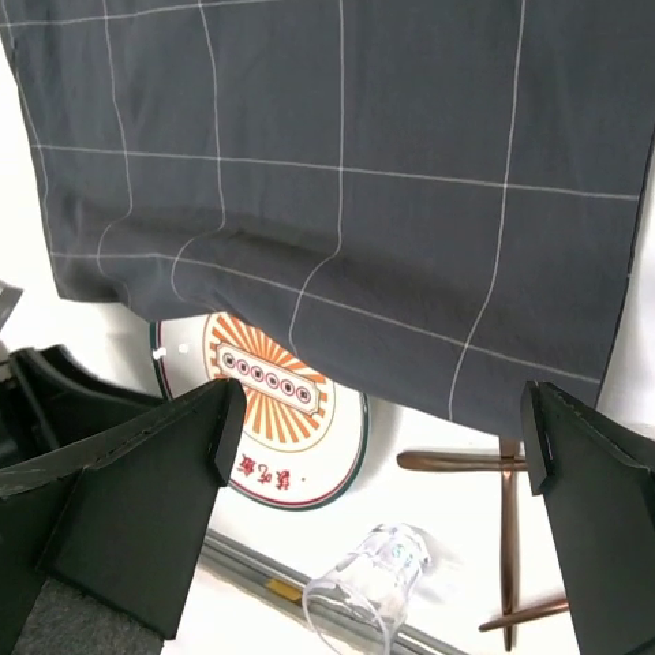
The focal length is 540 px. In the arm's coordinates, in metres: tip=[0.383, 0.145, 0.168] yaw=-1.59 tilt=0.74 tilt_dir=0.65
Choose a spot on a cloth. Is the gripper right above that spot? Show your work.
Cloth: pixel (399, 183)
Where the gripper would land: (534, 285)
Offset right in the picture ≈ -0.077 m
Offset up in the picture ≈ 0.049 m
Picture right, in the arm's axes = (cos(yaw), sin(yaw)) = (cos(-1.59), sin(-1.59)) = (-0.019, -1.000)
Picture up, in the arm's axes = (-sin(yaw), cos(yaw)) = (1.000, -0.019)
Move = offset right * picture right + offset up * picture up = -0.077 * (-0.019, -1.000) + 0.049 * (1.000, -0.019) = (0.050, 0.076) m
Goal = tip + move = (0.383, 0.145) + (0.050, 0.076) = (0.433, 0.221) m
Distance to move = sqrt(0.050^2 + 0.076^2) = 0.091 m
Lined up (within 0.02 m)? 0.091 >= 0.02, so no
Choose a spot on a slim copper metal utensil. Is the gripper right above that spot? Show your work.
Slim copper metal utensil: pixel (508, 449)
Where the gripper would land: (534, 285)
Offset right in the picture ≈ -0.009 m
Offset up in the picture ≈ -0.098 m
Picture right, in the arm's axes = (cos(yaw), sin(yaw)) = (cos(-1.59), sin(-1.59)) = (-0.019, -1.000)
Picture up, in the arm's axes = (-sin(yaw), cos(yaw)) = (1.000, -0.019)
Move = offset right * picture right + offset up * picture up = -0.009 * (-0.019, -1.000) + (-0.098) * (1.000, -0.019) = (-0.098, 0.011) m
Goal = tip + move = (0.383, 0.145) + (-0.098, 0.011) = (0.285, 0.156) m
Distance to move = sqrt((-0.098)^2 + 0.011^2) = 0.099 m
Lined up (within 0.02 m)? 0.099 >= 0.02, so no
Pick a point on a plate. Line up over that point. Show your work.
Plate: pixel (304, 423)
Where the gripper would land: (534, 285)
Offset right in the picture ≈ -0.158 m
Offset up in the picture ≈ -0.121 m
Picture right, in the arm's axes = (cos(yaw), sin(yaw)) = (cos(-1.59), sin(-1.59)) = (-0.019, -1.000)
Picture up, in the arm's axes = (-sin(yaw), cos(yaw)) = (1.000, -0.019)
Move = offset right * picture right + offset up * picture up = -0.158 * (-0.019, -1.000) + (-0.121) * (1.000, -0.019) = (-0.118, 0.160) m
Goal = tip + move = (0.383, 0.145) + (-0.118, 0.160) = (0.265, 0.305) m
Distance to move = sqrt((-0.118)^2 + 0.160^2) = 0.199 m
Lined up already (within 0.02 m)? 0.199 >= 0.02, so no
